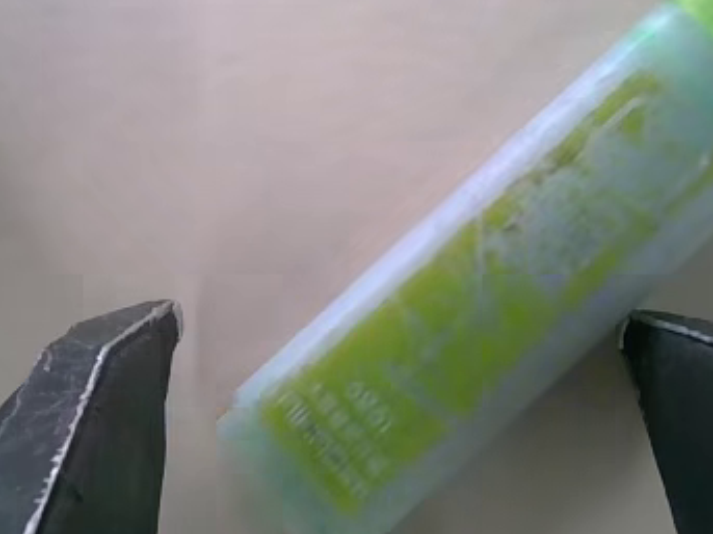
Question: distance camera the highlighter at <558, 242>
Answer: 0.090 meters

Question: distance camera the spot at <418, 79>
Answer: 0.108 meters

Question: distance camera the spot at <138, 179>
Answer: 0.113 meters

